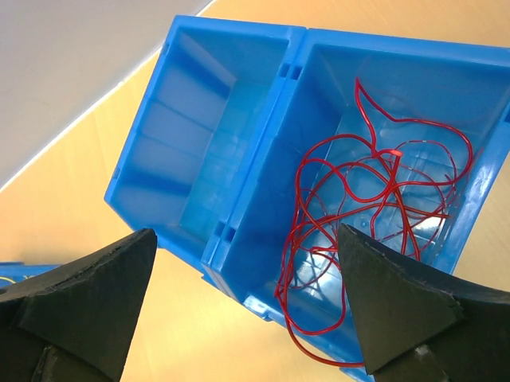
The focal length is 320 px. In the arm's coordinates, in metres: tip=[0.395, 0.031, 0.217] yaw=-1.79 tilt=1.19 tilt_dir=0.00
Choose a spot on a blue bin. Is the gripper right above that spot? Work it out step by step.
Blue bin: at (243, 95)
Spot straight below the gripper: (344, 254)
Offset right in the picture: about -0.106 m
Offset up in the picture: about 0.198 m
Picture right, in the arm's axes = (cos(yaw), sin(yaw)) = (cos(-1.79), sin(-1.79)) = (-0.217, -0.976)
Picture up, in the arm's axes = (-sin(yaw), cos(yaw)) = (0.976, -0.217)
Move = offset right * picture right + offset up * picture up = -0.106 * (-0.217, -0.976) + 0.198 * (0.976, -0.217) = (0.216, 0.060) m
Target = tip + move = (0.395, 0.031) + (0.216, 0.060) = (0.611, 0.091) m
Distance to move = sqrt(0.216^2 + 0.060^2) = 0.224 m
Lined up (within 0.02 m)? 0.224 >= 0.02, so no
